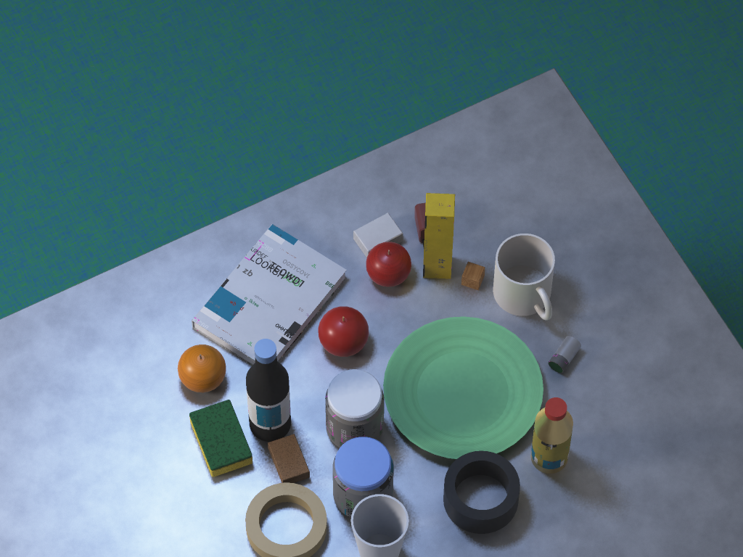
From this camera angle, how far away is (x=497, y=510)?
12.943ft

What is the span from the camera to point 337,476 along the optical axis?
12.863 ft

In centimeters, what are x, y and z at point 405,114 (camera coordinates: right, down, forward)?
(6.3, -30.2, 522.2)

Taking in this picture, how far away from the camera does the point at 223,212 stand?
16.798 ft

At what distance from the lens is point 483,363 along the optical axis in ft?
13.467

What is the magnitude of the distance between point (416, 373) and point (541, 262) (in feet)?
0.823

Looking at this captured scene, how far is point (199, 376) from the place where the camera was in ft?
13.242

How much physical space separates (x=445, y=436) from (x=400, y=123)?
4.189 feet

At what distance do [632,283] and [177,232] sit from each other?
3.884 ft

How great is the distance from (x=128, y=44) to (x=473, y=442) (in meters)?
1.547

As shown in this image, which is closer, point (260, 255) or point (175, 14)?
point (260, 255)

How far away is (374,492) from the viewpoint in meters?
3.911

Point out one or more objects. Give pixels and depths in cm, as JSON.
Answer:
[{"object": "bottle", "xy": [551, 436], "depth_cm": 392.5}]

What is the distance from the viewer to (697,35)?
5.308 meters

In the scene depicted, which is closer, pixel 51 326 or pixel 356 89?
pixel 51 326

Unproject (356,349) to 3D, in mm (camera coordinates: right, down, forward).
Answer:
(-21, 102, 4077)

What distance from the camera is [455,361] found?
410.6 cm
